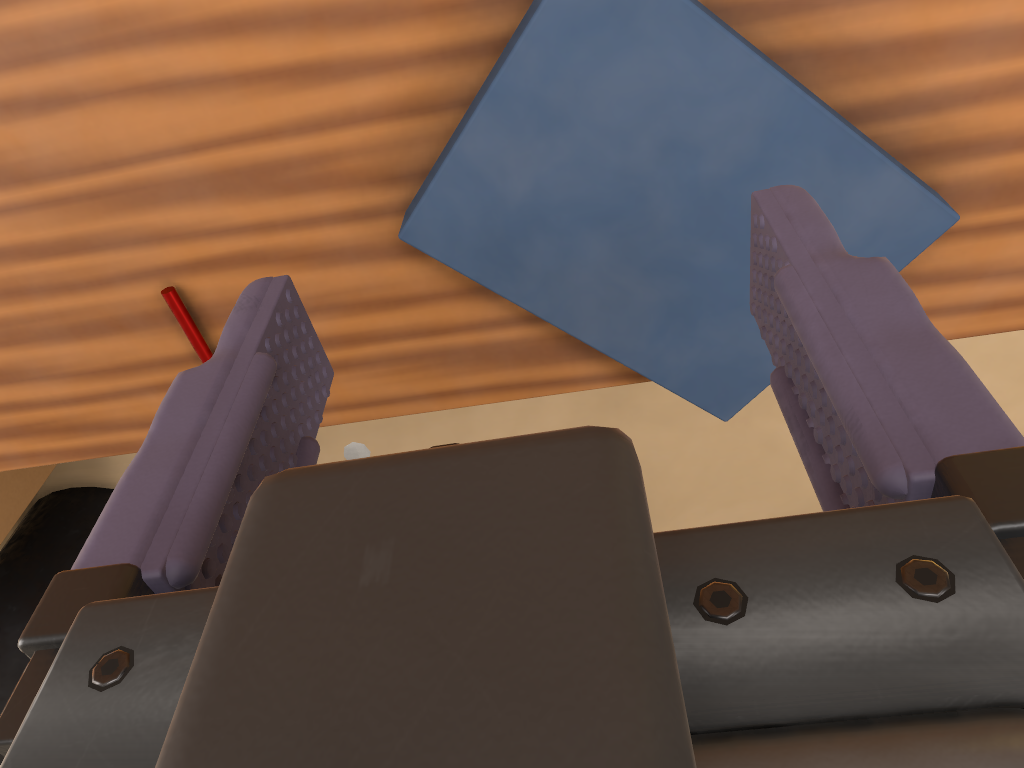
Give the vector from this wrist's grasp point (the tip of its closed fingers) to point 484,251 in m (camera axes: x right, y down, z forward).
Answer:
(-0.016, -0.046, 0.209)

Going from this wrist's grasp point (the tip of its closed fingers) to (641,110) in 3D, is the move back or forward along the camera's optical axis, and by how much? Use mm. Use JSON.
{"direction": "forward", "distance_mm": 163}

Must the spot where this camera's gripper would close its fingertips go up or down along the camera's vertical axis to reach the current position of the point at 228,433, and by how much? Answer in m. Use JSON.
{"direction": "down", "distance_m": 0.028}

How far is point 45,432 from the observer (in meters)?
0.49

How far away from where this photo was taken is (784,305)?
11.9 cm

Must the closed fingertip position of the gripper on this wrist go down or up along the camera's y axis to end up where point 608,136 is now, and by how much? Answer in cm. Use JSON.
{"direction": "up", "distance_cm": 9.0}

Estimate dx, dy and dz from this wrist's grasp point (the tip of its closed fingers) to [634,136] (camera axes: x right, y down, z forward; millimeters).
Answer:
(52, -90, 170)

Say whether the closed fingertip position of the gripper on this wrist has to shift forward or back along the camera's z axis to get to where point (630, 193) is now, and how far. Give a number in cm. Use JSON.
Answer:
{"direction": "forward", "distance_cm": 18.7}

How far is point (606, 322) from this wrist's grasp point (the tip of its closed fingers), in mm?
239

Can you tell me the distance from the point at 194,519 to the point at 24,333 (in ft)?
1.38

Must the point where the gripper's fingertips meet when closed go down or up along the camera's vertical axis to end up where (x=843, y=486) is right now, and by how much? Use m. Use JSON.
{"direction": "down", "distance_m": 0.035}

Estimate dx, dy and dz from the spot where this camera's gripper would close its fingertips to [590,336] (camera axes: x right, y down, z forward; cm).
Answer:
(4.0, -0.6, 24.0)

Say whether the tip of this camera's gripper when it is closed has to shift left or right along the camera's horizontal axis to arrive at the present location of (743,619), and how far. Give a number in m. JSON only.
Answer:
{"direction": "right", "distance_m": 0.018}

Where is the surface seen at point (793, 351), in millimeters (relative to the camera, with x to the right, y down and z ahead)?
(49, -6, 129)

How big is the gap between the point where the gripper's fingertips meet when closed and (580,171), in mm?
199

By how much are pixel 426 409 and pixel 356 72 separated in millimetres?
208

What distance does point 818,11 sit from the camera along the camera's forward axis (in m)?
0.32

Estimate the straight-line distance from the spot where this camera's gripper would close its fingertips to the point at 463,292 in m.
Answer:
0.26

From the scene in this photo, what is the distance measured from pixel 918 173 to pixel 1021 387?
4.350 ft

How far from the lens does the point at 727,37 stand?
0.984ft
